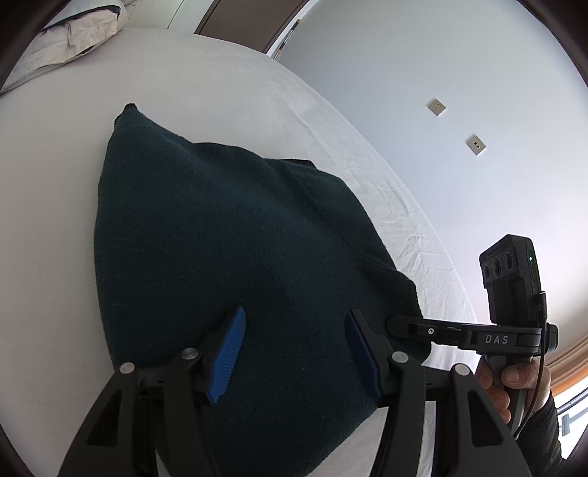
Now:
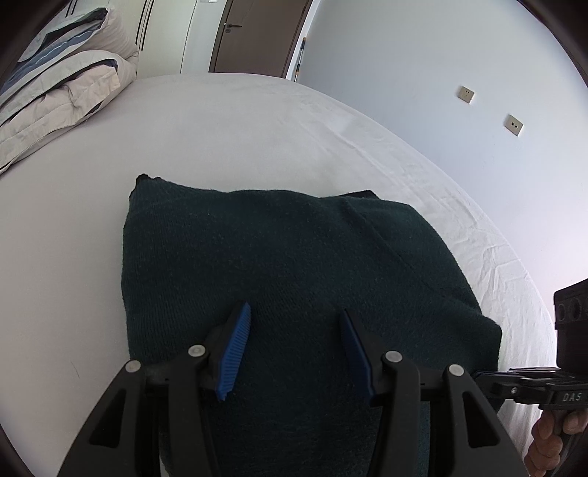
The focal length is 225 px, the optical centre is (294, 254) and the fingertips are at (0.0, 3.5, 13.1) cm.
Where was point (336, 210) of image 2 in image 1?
[276, 170]
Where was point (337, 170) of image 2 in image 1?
[285, 143]
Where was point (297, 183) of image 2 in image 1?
[249, 145]
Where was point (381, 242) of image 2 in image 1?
[309, 198]
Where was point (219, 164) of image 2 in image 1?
[184, 122]
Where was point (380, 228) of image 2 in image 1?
[310, 188]
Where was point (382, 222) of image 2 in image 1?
[313, 185]
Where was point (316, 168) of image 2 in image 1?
[268, 138]
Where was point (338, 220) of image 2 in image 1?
[277, 177]
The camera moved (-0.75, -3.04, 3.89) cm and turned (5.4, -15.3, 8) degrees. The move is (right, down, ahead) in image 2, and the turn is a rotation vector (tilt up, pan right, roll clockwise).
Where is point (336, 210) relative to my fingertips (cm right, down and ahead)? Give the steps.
Match in image 1: (276, 170)
Lens distortion: too large to triangulate
Depth by eye: about 17.2 cm
Right of the camera = (x - centre x) * depth / focal length = (336 - 294) * 17.2 / 225 = 3.2 cm
Down from the camera = (y - centre y) * depth / focal length = (210 - 254) * 17.2 / 225 = -3.4 cm
Offset = (right, down, depth) - fingertips = (3.2, -3.4, 17.2) - (0.0, 3.5, 13.1) = (3.2, -6.9, 4.1) cm
Between the fingers? no
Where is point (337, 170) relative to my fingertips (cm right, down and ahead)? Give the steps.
Match in image 1: (285, 143)
Lens distortion: small
Without the rotation = (285, 143) rotated by (-5.4, 15.3, -8) degrees = (331, 165)
Parallax in x = 331 - 337 = -6 px, too small to triangulate
Depth by eye: about 29.6 cm
Right of the camera: about 6.0 cm
Down from the camera: about -11.8 cm
Offset = (right, down, depth) - fingertips = (6.0, -11.8, 29.6) - (0.0, 3.5, 13.1) = (6.0, -15.3, 16.5) cm
Between the fingers? no
